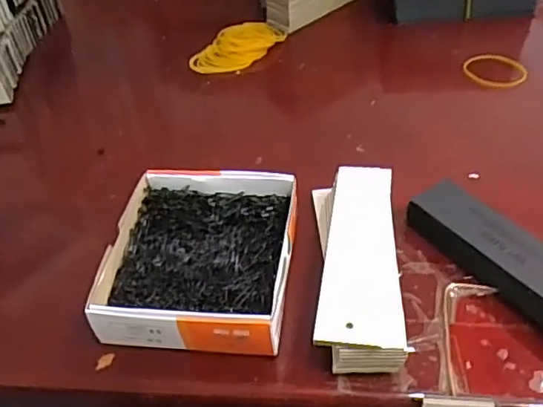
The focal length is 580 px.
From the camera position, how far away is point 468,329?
0.30 metres

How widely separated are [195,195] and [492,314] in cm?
18.8

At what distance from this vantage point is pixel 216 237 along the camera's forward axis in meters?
0.34

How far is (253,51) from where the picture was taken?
0.52m

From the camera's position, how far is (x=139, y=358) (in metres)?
0.31

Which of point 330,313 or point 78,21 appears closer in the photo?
point 330,313

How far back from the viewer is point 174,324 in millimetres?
290

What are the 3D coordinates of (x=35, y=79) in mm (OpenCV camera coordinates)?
(-228, -120, 558)

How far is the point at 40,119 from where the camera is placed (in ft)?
1.84

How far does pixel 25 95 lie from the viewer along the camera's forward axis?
0.53m

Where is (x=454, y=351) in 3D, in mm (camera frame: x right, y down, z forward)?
(93, 76, 294)

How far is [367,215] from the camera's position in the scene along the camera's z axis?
1.091ft

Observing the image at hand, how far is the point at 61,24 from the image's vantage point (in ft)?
2.04

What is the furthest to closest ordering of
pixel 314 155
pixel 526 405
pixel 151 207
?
pixel 314 155 > pixel 151 207 > pixel 526 405

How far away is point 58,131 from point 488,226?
460 mm

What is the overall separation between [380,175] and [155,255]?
0.472 feet

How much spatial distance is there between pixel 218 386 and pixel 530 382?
0.15 m

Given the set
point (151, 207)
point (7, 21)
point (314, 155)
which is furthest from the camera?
point (7, 21)

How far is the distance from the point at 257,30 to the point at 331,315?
348mm

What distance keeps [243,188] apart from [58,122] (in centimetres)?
33.3

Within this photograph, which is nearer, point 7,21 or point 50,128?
point 7,21

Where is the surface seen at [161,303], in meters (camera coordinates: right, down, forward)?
(-0.060, 0.054, 0.313)

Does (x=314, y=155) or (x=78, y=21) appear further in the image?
(x=78, y=21)
